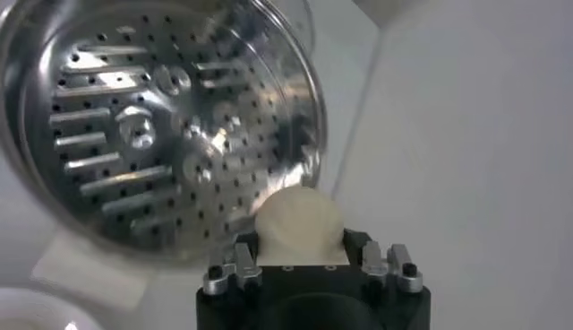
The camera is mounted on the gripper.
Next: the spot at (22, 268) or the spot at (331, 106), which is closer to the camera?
The spot at (22, 268).
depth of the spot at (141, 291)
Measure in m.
Around 0.418 m.
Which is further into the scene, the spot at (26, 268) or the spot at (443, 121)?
The spot at (443, 121).
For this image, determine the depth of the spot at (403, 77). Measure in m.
Around 0.596 m.
